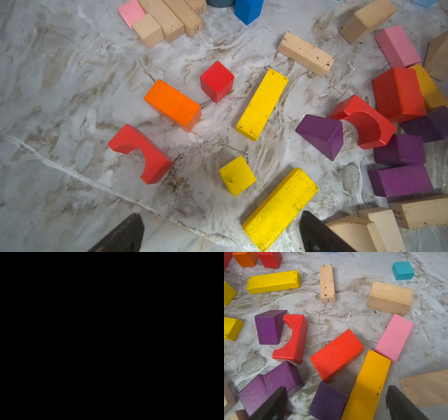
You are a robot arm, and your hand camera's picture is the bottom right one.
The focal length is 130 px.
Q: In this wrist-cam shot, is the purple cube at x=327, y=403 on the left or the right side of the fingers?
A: left
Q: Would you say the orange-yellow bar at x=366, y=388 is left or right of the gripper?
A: right
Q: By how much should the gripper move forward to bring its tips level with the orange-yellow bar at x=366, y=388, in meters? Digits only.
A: 0.033
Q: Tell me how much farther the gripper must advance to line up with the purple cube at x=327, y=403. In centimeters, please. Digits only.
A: 1.4
